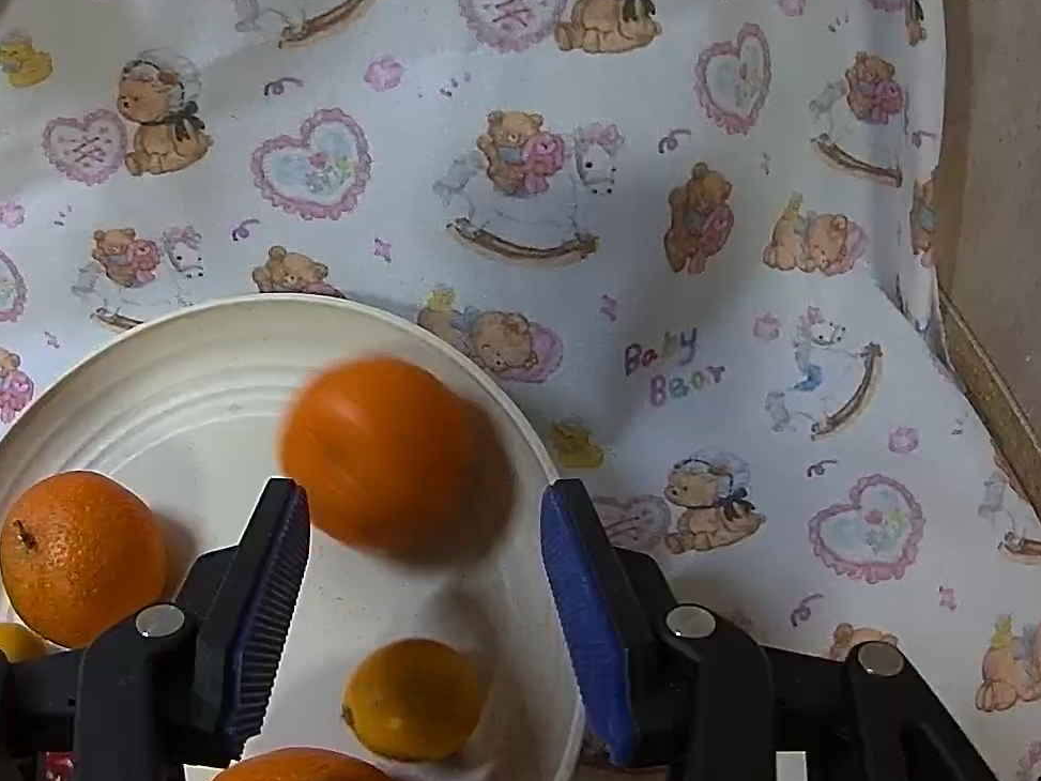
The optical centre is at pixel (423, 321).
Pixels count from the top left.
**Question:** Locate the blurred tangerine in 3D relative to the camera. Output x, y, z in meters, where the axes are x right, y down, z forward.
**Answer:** (-0.010, 0.027, 0.141)

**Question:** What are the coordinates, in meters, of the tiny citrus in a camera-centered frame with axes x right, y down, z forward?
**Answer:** (-0.003, 0.073, 0.114)

